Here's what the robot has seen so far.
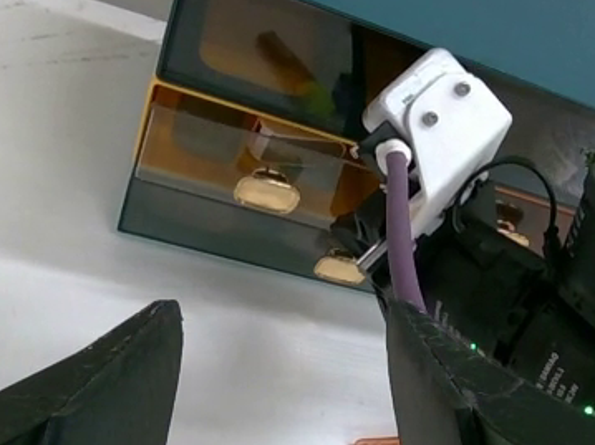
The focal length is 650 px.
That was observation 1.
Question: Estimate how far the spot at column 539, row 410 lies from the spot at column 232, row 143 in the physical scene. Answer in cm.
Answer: 33.0 cm

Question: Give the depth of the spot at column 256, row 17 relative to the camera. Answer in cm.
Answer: 33.1 cm

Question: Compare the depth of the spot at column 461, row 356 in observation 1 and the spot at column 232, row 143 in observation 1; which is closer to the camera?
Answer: The spot at column 461, row 356 in observation 1

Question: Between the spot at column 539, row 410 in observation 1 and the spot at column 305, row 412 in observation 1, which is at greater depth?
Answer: The spot at column 305, row 412 in observation 1

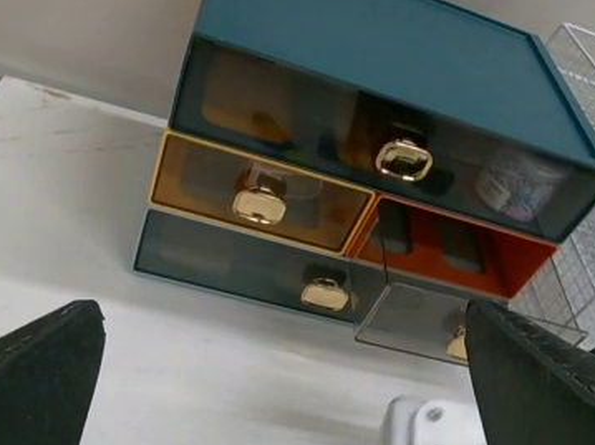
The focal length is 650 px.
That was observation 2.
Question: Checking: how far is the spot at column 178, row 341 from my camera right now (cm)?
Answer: 52.1 cm

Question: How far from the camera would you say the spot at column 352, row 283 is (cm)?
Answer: 55.3 cm

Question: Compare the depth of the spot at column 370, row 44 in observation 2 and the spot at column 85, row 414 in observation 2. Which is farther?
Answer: The spot at column 370, row 44 in observation 2

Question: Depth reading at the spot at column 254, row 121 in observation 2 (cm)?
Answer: 45.8 cm

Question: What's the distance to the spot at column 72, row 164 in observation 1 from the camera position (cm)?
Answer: 49.8 cm

